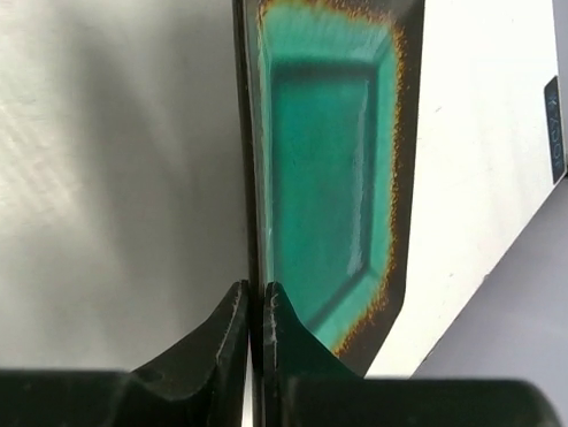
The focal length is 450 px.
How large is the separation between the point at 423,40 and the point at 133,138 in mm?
222

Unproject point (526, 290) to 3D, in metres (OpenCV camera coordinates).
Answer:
(0.231, 0.074, 0.427)

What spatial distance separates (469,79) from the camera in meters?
0.366

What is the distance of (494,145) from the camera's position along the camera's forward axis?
406 millimetres

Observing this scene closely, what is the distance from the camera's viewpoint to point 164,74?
0.200m

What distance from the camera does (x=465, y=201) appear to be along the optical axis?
38.3 cm

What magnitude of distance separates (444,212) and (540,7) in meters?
0.234

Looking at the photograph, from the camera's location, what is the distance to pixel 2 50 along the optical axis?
160 mm

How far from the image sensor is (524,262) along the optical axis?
45.6cm

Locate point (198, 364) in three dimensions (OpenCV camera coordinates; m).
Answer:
(-0.014, 0.025, 0.075)

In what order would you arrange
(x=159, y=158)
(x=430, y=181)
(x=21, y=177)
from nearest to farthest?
(x=21, y=177) < (x=159, y=158) < (x=430, y=181)

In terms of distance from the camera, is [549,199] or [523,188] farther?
[549,199]

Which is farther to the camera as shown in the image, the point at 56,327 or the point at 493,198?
the point at 493,198

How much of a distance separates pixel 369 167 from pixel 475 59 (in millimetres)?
193

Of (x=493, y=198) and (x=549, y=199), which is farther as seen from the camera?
(x=549, y=199)

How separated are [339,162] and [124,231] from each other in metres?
0.101

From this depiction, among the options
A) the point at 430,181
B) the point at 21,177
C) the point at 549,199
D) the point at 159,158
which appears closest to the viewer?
the point at 21,177

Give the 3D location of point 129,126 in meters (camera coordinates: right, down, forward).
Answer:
(-0.066, -0.037, 0.192)

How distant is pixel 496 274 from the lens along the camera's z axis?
456mm

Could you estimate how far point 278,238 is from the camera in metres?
0.167

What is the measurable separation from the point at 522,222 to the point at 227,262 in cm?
36.4

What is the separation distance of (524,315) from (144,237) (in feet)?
1.168

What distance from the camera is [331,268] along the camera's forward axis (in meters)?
0.217
